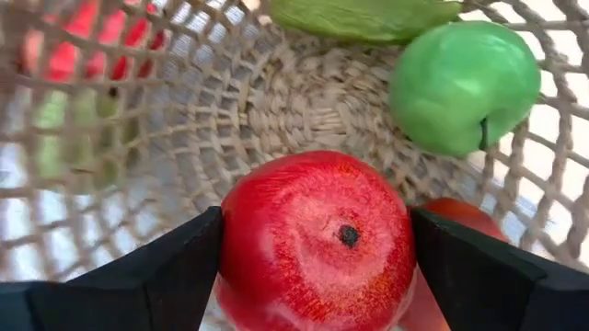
[request] From the camera, how far is the red apple at 318,241? Answer "absent" if you can't see it.
[reply] about 9.0 cm
[request] Point to the green apple, then give the depth in centimeters. Answer "absent" if you can't see it.
[reply] 465,83, 16.6 cm
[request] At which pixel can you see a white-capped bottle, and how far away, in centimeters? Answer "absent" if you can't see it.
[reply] absent
